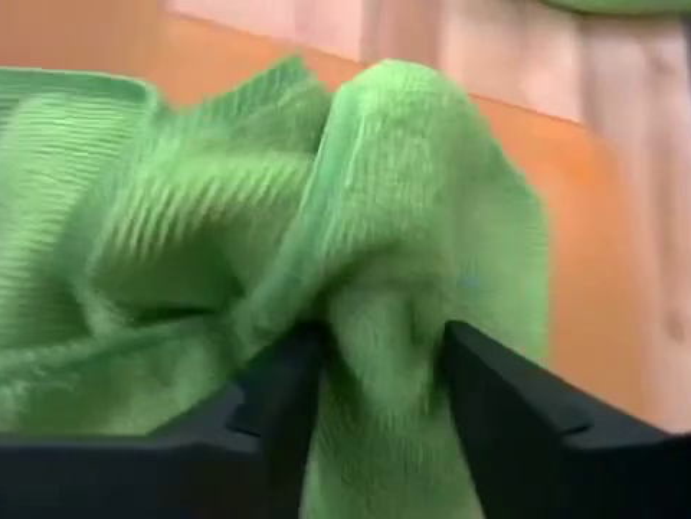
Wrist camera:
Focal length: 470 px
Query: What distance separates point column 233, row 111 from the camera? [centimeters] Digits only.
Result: 10.4
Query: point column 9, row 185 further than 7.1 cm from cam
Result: yes
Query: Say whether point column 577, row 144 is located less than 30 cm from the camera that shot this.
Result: yes
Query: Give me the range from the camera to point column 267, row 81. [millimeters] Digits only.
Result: 106
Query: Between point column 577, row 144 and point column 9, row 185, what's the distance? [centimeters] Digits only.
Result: 25.1
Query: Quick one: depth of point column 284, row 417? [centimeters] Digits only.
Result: 6.8
